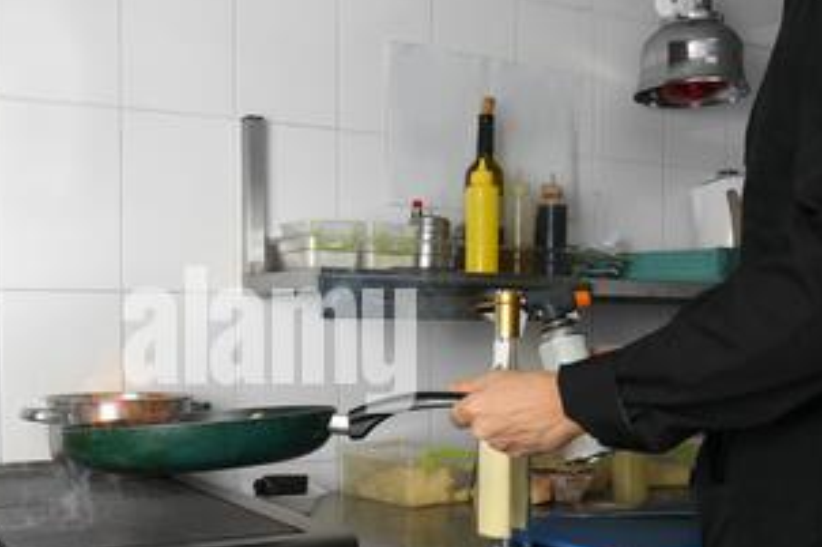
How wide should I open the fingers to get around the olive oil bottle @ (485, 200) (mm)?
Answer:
52 mm
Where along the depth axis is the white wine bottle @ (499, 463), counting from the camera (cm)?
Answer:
154.5 cm from the camera.
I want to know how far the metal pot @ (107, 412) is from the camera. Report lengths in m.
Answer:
I'd estimate 1.692 m.
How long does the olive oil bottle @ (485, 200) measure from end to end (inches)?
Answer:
I'd say 10.3 in.
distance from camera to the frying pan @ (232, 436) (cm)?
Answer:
148.8 cm or so.
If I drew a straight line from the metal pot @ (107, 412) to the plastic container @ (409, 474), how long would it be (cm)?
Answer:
They're about 47.8 cm apart.
